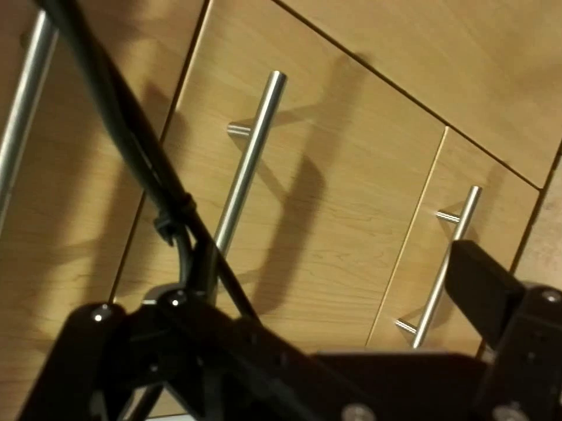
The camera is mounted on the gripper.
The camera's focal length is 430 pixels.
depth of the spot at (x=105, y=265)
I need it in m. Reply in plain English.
Measured from the camera, the spot at (x=105, y=265) is 0.251 m away.
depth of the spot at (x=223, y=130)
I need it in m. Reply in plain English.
Measured from the camera, the spot at (x=223, y=130) is 0.288 m away.
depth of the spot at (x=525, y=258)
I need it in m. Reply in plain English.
Measured from the camera, the spot at (x=525, y=258) is 0.839 m away.
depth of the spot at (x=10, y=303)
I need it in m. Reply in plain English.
Measured from the camera, the spot at (x=10, y=303) is 0.222 m away.
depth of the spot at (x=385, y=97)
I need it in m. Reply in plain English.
Measured from the camera, the spot at (x=385, y=97) is 0.407 m away.
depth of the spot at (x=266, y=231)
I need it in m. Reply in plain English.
Measured from the camera, the spot at (x=266, y=231) is 0.344 m away.
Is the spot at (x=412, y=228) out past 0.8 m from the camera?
nope
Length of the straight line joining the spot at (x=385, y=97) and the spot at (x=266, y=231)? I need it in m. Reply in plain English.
Measured in 3D, the distance from the spot at (x=385, y=97) to the spot at (x=266, y=231) is 0.175 m.
